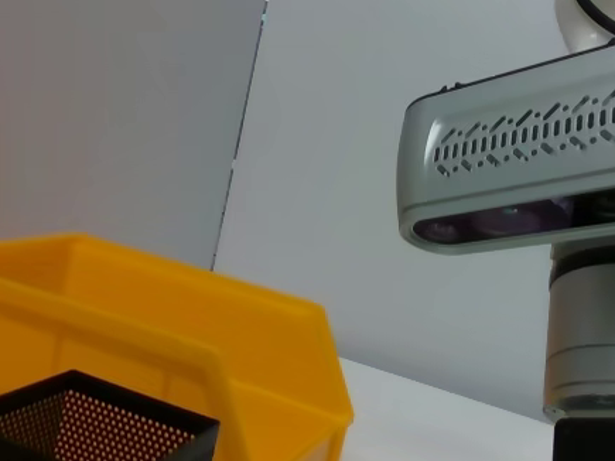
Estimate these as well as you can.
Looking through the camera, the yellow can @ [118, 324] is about 16.2 in away.
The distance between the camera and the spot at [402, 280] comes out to 33.7 in.
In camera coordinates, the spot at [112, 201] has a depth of 27.9 in.
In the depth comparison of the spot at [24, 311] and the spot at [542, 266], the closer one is the spot at [24, 311].
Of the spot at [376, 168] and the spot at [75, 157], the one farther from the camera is the spot at [376, 168].
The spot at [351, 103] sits 33.9 in from the camera.
